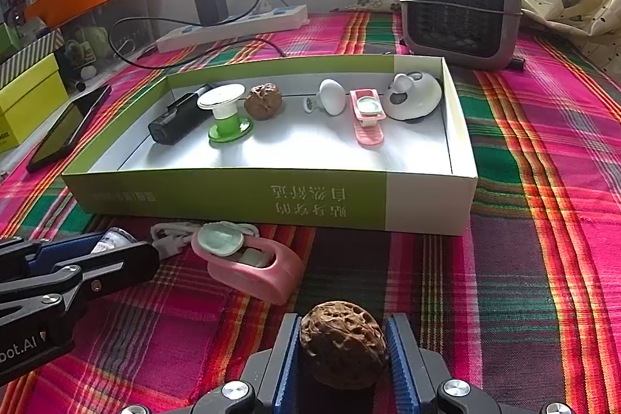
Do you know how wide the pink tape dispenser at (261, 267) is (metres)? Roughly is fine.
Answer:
0.03
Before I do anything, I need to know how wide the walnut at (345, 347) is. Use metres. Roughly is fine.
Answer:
0.03
